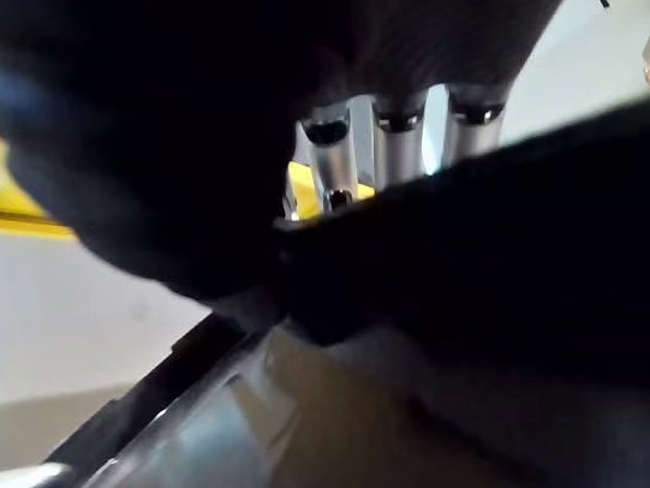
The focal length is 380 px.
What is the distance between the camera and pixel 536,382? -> Estimated at 65 mm.
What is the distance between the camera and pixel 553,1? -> Estimated at 70 mm.
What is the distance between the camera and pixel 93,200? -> Estimated at 65 mm.
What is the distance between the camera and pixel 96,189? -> Estimated at 63 mm.
